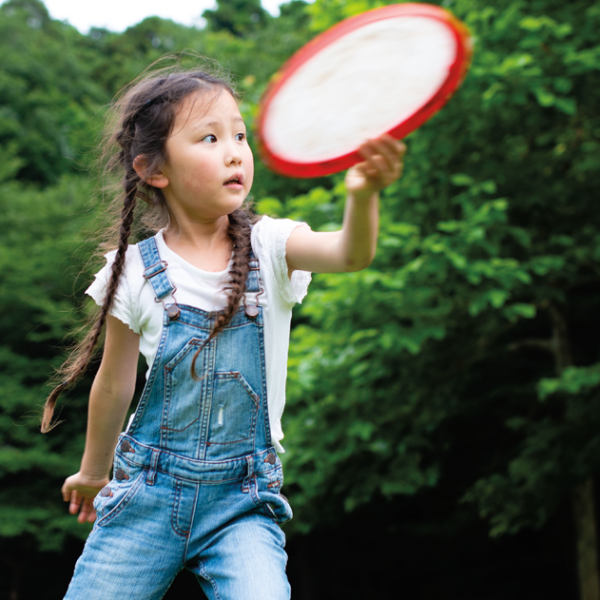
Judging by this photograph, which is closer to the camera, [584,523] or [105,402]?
[105,402]

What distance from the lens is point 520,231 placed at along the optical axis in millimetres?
8880

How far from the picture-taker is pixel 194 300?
7.13 ft

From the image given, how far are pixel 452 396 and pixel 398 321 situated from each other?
314cm

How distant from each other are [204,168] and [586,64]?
6991mm

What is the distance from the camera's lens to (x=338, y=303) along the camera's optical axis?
890 centimetres

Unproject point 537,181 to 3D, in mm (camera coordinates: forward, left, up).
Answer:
(10721, -2972, 1486)

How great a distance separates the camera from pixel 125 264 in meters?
2.30

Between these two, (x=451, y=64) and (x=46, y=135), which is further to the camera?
(x=46, y=135)

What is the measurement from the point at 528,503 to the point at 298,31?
14.6 meters

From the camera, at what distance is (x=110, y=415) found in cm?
237

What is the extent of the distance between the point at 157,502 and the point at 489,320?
934 cm

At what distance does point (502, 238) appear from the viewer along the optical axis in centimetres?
990

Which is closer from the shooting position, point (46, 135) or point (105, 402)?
point (105, 402)

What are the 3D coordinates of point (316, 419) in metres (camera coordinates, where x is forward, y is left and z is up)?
(10.33, -0.19, -1.44)

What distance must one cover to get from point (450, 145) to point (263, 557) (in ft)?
26.3

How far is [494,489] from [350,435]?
3.25 m

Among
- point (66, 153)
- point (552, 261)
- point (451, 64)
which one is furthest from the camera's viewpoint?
point (66, 153)

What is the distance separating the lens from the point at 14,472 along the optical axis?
1810 centimetres

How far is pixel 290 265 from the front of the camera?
7.39 feet

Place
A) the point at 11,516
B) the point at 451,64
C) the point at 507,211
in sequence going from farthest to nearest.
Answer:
the point at 11,516 > the point at 507,211 > the point at 451,64

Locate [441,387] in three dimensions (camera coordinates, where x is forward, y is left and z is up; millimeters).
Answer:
(11490, -1895, -1170)

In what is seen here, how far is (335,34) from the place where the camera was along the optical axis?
78.2 inches
